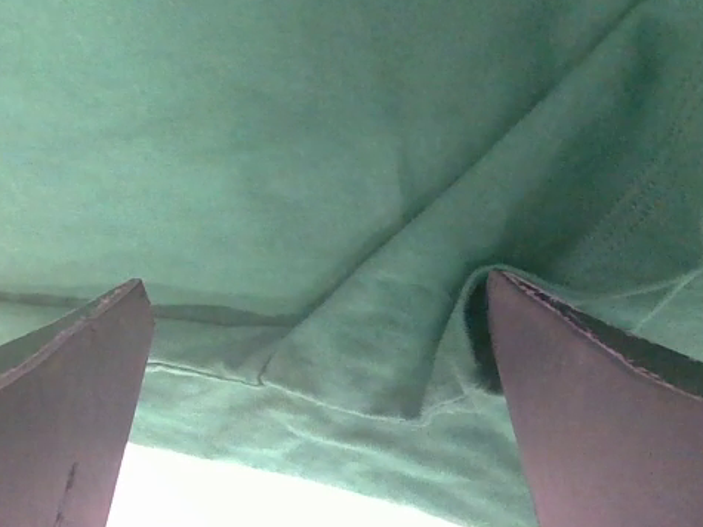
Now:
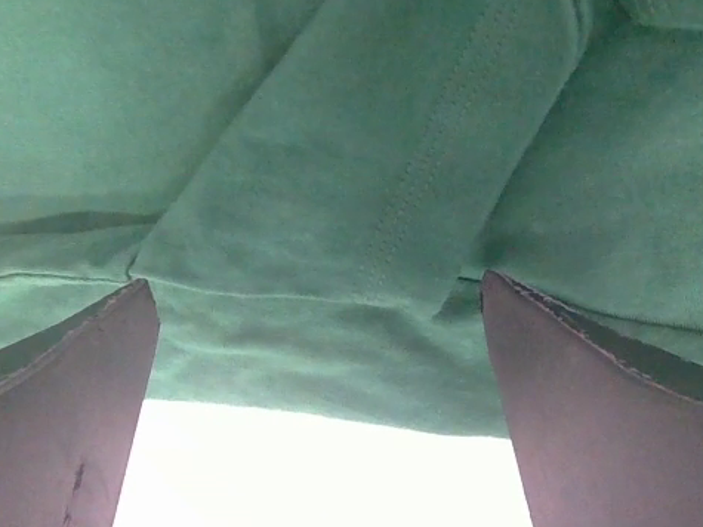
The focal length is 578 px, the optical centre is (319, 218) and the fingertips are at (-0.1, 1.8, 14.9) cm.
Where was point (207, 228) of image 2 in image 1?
[335, 351]
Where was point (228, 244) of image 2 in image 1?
[353, 368]
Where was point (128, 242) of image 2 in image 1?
[261, 345]
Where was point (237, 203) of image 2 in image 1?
[364, 332]
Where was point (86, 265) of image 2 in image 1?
[222, 364]
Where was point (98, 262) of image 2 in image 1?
[232, 363]
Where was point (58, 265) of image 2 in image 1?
[196, 361]
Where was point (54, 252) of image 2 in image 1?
[192, 346]
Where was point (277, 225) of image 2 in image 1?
[399, 354]
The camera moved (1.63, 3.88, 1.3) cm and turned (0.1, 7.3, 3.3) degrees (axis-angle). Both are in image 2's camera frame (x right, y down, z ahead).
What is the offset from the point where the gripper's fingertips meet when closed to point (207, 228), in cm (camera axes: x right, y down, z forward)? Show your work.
Same point in image 1: (335, 351)
Lens distortion: small
Corrected for the turn = (335, 351) rotated by (-0.1, -7.3, -3.3) degrees = (269, 354)
Shift in y = 354 − 228 = 126 px
Pixels from centre = 354 − 218 = 136 px
Depth = (focal length × move down − pixels from centre × move ahead) ÷ shift = (578 × 3.88 − 136 × 1.3) ÷ 126 = (2242.64 − 176.8) ÷ 126 = 2065.84 ÷ 126 = 16.4 cm
Right of the camera = (x − centre x) × depth ÷ focal length = (207 − 319) × 16.4 ÷ 578 = -3.2 cm
Down from the camera = (y − centre y) × depth ÷ focal length = (228 − 218) × 16.4 ÷ 578 = 0.3 cm
From the fingertips = (right, down, depth) − fingertips = (-3.2, 0.3, 16.4) − (-0.1, 1.8, 14.9) = (-3.1, -1.5, 1.5) cm
Would the fingertips close on that exact spot? no
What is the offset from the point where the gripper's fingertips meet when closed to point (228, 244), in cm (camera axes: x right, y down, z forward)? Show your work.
Same point in image 1: (353, 368)
Lens distortion: small
Corrected for the turn = (353, 368) rotated by (-0.1, -7.3, -3.3) degrees = (288, 369)
Shift in y = 369 − 244 = 125 px
Pixels from centre = 369 − 218 = 151 px
Depth = (focal length × move down − pixels from centre × move ahead) ÷ shift = (578 × 3.88 − 151 × 1.3) ÷ 125 = (2242.64 − 196.3) ÷ 125 = 2046.34 ÷ 125 = 16.4 cm
Right of the camera = (x − centre x) × depth ÷ focal length = (228 − 319) × 16.4 ÷ 578 = -2.6 cm
Down from the camera = (y − centre y) × depth ÷ focal length = (244 − 218) × 16.4 ÷ 578 = 0.7 cm
From the fingertips = (right, down, depth) − fingertips = (-2.6, 0.7, 16.4) − (-0.1, 1.8, 14.9) = (-2.5, -1.1, 1.5) cm
Would the fingertips close on that exact spot? no
